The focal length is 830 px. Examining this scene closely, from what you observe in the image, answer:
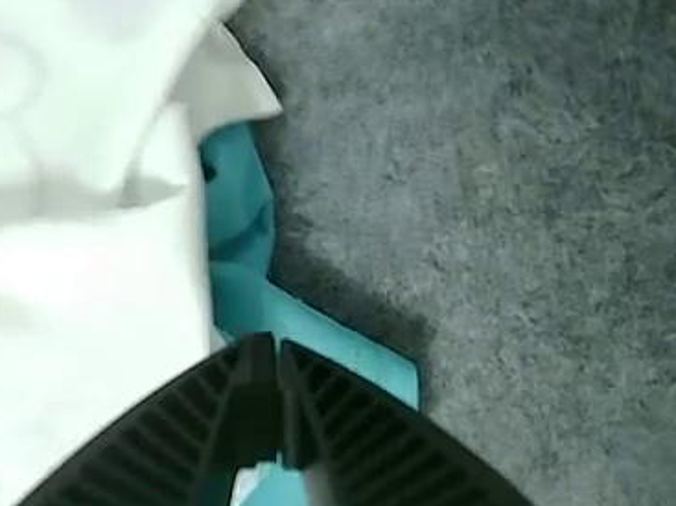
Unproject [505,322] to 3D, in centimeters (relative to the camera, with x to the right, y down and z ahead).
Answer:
(5.2, 2.2, 26.2)

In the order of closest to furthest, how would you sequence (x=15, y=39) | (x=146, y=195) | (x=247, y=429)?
(x=247, y=429) < (x=146, y=195) < (x=15, y=39)

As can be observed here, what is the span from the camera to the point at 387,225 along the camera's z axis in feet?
0.859

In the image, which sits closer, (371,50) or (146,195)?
(146,195)

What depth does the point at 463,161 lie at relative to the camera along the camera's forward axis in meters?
0.257

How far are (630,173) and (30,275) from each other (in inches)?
6.82

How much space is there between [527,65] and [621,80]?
0.028 metres

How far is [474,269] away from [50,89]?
136 mm

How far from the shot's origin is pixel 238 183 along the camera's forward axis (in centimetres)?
24.2

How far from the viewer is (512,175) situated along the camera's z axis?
0.838ft

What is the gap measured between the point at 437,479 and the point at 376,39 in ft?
0.594

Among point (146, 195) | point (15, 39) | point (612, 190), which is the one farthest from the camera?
point (612, 190)

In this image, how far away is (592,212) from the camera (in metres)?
0.254

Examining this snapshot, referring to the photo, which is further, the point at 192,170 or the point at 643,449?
the point at 643,449

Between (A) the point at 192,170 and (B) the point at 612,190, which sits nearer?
(A) the point at 192,170

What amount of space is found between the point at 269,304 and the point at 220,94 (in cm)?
6.2

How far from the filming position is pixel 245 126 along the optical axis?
0.819 feet

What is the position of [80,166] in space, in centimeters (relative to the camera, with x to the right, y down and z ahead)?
(-6.7, -2.3, 21.5)

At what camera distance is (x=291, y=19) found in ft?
0.841

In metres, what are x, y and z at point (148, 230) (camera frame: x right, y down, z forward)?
(-0.046, -0.005, 0.201)

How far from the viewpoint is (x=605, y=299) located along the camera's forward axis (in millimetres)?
258

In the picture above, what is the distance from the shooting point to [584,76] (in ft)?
0.818
